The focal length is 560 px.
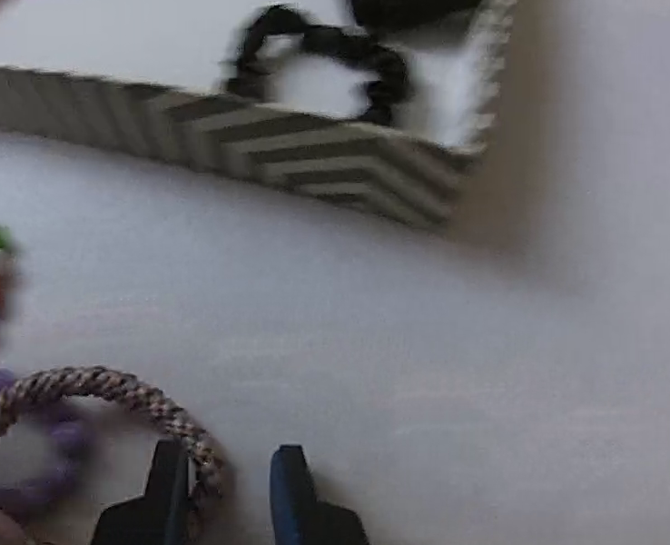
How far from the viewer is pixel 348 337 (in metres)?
0.144

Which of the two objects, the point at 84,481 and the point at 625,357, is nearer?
the point at 84,481

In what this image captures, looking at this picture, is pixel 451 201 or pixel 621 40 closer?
pixel 451 201

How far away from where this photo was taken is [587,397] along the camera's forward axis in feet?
0.462

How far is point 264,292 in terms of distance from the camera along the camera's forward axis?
14.8 centimetres

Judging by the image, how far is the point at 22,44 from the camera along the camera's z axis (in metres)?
0.194

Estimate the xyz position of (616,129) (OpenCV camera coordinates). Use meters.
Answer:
(0.109, -0.054, 0.188)

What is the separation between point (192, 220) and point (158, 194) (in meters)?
0.015

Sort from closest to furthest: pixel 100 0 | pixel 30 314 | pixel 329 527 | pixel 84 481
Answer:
1. pixel 329 527
2. pixel 84 481
3. pixel 30 314
4. pixel 100 0

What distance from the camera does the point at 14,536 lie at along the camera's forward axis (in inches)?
4.23

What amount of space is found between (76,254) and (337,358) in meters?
0.081

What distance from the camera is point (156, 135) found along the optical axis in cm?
15.3

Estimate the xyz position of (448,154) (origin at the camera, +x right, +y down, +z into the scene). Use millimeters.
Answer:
(27, -28, 128)

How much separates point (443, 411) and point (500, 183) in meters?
0.075

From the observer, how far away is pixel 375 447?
13.2cm

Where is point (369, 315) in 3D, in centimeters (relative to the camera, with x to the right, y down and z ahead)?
(0.9, 1.1, 14.7)

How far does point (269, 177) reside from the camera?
15.8 centimetres

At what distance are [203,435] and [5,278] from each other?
0.259ft

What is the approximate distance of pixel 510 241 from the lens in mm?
161

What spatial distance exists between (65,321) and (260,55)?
0.359 ft

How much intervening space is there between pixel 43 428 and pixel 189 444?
0.041 m

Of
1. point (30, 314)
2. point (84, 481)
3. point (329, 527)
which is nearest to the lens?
point (329, 527)

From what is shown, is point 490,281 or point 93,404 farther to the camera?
point 490,281
